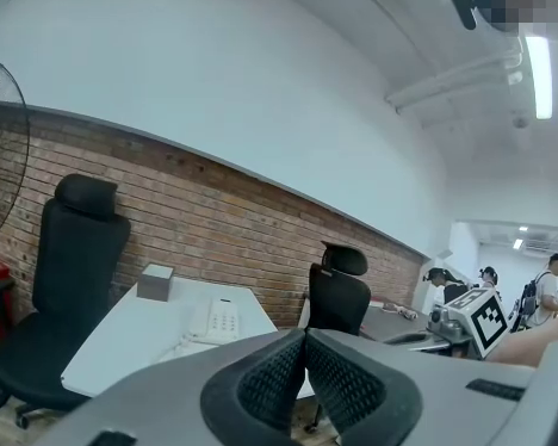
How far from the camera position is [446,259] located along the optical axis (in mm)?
2224

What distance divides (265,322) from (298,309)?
0.686 meters

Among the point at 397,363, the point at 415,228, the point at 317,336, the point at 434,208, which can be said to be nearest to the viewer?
the point at 397,363

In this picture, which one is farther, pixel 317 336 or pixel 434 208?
pixel 434 208

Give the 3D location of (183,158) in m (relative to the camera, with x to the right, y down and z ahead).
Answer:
(-0.555, -0.376, 0.974)

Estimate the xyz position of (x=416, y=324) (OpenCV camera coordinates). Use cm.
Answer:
(98.8, 73.9, 95.8)

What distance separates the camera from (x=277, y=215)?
1.218 meters

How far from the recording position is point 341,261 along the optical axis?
891mm

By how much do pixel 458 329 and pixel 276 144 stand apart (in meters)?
1.138

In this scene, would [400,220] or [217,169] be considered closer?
[217,169]

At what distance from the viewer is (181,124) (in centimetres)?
84.8

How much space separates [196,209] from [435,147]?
3.255 metres

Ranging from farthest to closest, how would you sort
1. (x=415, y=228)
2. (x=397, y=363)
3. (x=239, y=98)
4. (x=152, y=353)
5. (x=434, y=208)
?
(x=434, y=208) → (x=415, y=228) → (x=239, y=98) → (x=152, y=353) → (x=397, y=363)

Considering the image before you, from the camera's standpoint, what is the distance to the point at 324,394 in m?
0.072

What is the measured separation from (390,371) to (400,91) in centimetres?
228.0

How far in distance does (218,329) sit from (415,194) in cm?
230.8

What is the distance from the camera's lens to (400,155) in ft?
5.308

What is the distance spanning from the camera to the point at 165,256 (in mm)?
941

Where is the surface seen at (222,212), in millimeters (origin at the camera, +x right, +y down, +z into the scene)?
(-340, -63, 1074)

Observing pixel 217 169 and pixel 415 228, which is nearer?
pixel 217 169

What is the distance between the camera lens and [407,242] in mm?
1719

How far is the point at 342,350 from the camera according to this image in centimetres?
7.5

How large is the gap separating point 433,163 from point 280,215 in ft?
8.164
